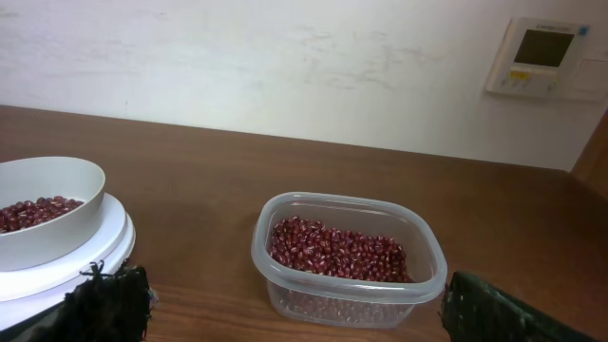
[request] Depth reading at the spot at (536, 135), in inches? Use a full sentence.
[reply] The distance between the lens and the spot at (536, 135) is 23.6 inches.
[request] I want to know how far the spot at (463, 83) is from the camera. (in inches) Tell me briefly.
[reply] The scene depth at the spot at (463, 83) is 22.1 inches.
[request] Where along the depth axis is the spot at (215, 229), counting from the camera, in inches? Use a full sentence.
[reply] By my estimate, the spot at (215, 229) is 14.5 inches from the camera.
[request] Give me the direct distance from the spot at (481, 155) to the spot at (536, 135). (in inches) Use a full sentence.
[reply] The vector from the spot at (481, 155) to the spot at (536, 135) has a length of 4.1 inches.
